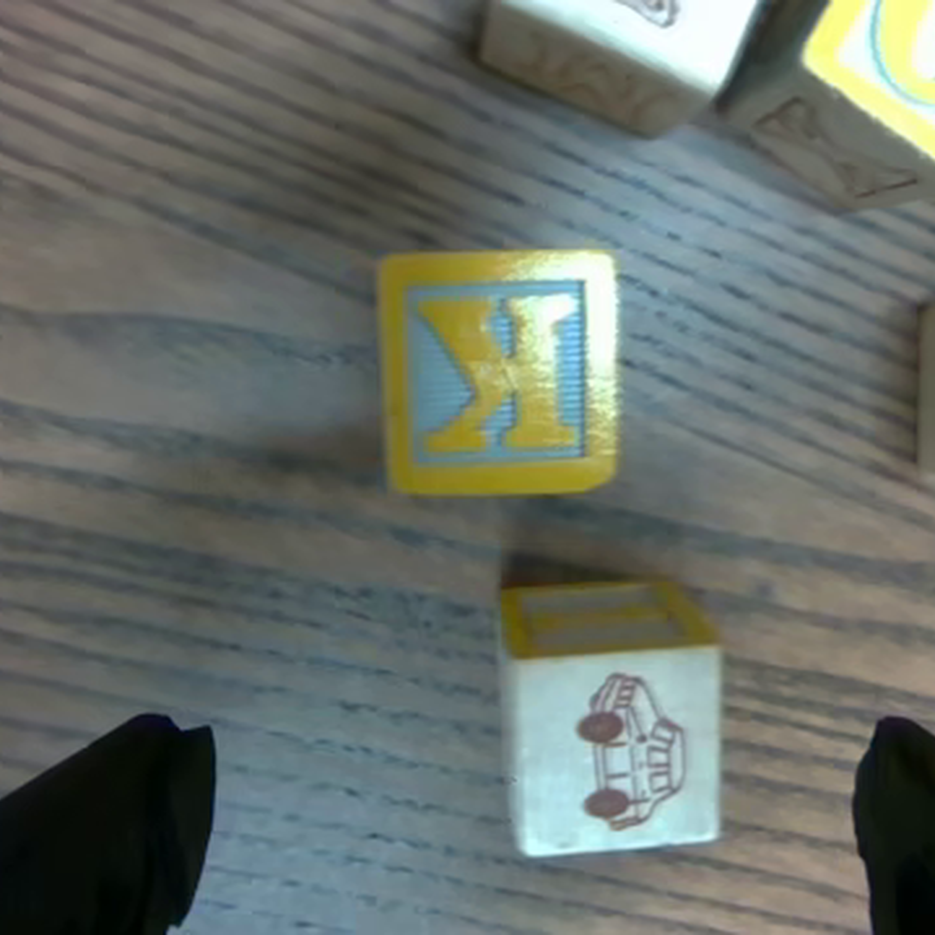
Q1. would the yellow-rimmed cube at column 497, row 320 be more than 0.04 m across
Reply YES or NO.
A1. NO

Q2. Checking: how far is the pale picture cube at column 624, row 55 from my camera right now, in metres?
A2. 0.101 m

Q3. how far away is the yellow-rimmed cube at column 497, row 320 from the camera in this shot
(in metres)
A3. 0.103 m

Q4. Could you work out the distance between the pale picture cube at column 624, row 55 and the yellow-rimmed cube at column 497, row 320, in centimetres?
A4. 3.5 cm

